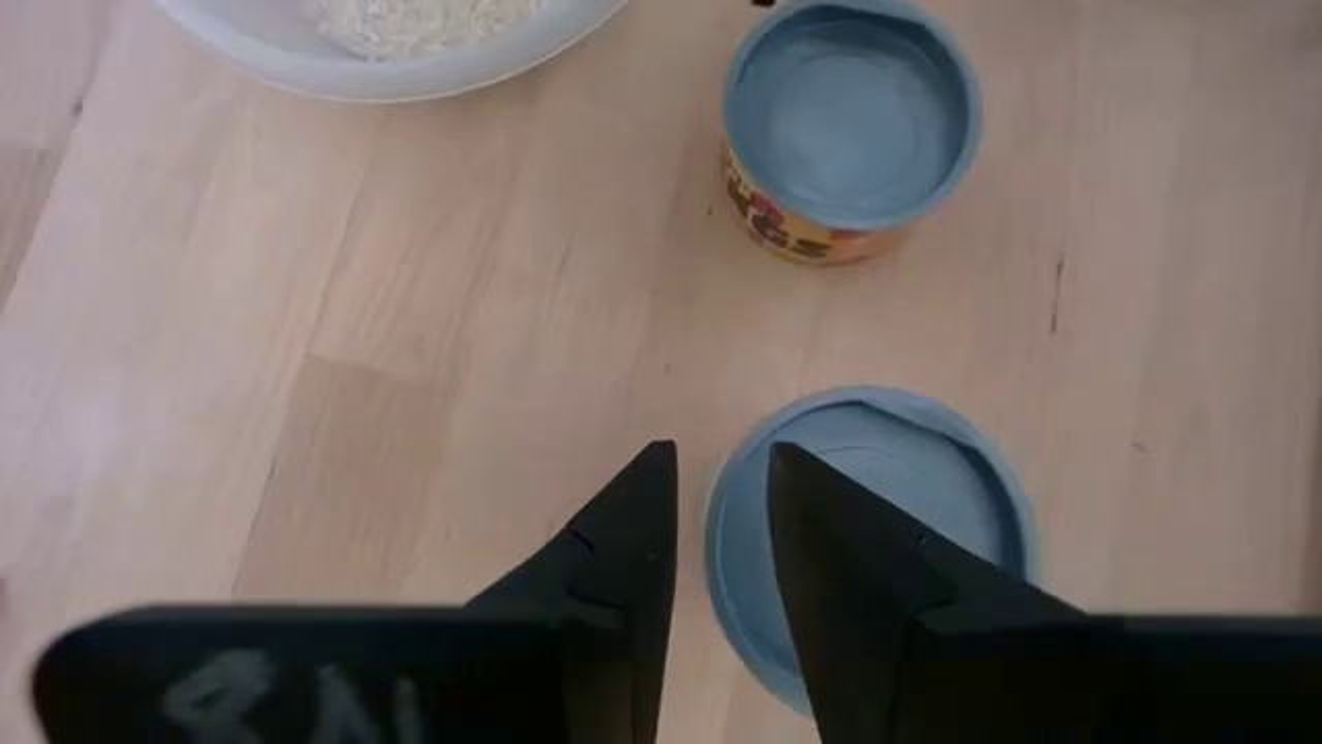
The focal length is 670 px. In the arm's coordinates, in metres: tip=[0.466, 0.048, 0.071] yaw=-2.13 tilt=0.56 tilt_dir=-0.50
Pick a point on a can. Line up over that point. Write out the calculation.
Can: pixel (852, 83)
Where the gripper would land: (704, 494)
Gap right in the image: about 0.040 m
Gap up in the image: about 0.106 m
Image right, in the arm's axes = (cos(yaw), sin(yaw)) = (cos(-2.13), sin(-2.13)) = (-0.531, -0.848)
Image up, in the arm's axes = (-sin(yaw), cos(yaw)) = (0.848, -0.531)
Move = gap right * image right + gap up * image up = 0.040 * (-0.531, -0.848) + 0.106 * (0.848, -0.531) = (0.069, -0.090) m
Goal = tip + move = (0.466, 0.048) + (0.069, -0.090) = (0.535, -0.042) m
Length of the move = sqrt(0.069^2 + (-0.090)^2) = 0.113 m
Lined up before the move (within 0.02 m)? 0.113 >= 0.02, so no
